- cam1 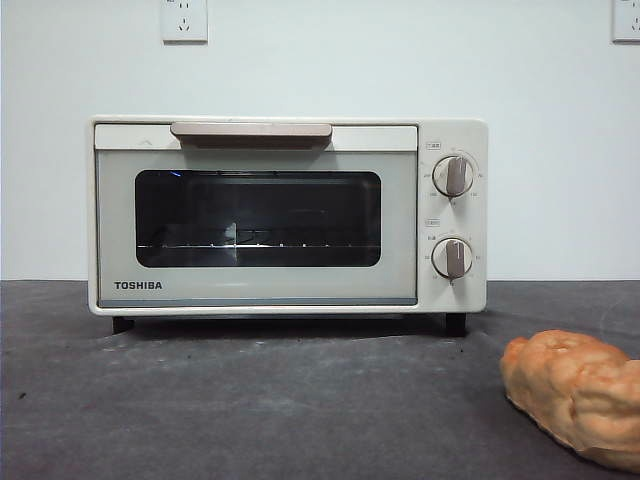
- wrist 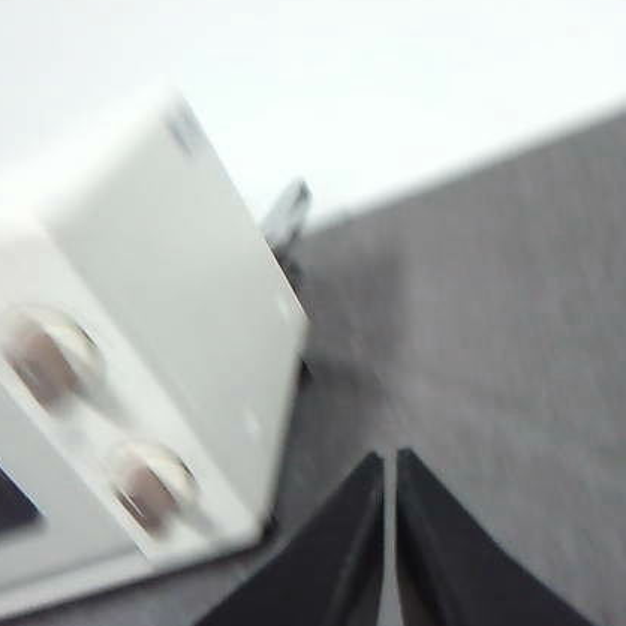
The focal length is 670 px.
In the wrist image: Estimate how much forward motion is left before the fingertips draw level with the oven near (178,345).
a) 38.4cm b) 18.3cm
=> b) 18.3cm
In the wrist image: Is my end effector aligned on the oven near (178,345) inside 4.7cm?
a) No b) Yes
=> a) No
